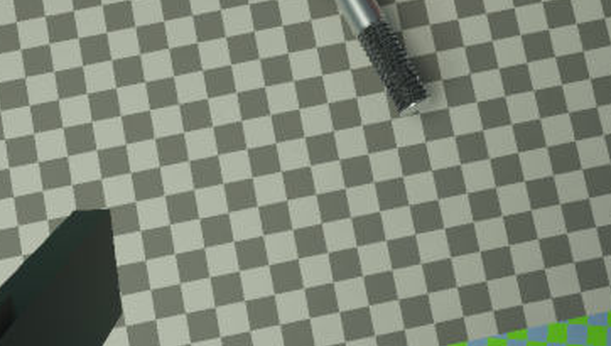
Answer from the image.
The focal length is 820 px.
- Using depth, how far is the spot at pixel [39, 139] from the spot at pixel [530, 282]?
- 22.6 centimeters
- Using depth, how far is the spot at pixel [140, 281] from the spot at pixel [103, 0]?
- 12.8 centimeters
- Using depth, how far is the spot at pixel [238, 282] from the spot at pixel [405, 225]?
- 7.7 centimeters
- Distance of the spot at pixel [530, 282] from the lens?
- 34.7 centimeters
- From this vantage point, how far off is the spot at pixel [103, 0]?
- 38.3 centimeters
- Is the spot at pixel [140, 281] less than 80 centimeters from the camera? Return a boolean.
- true
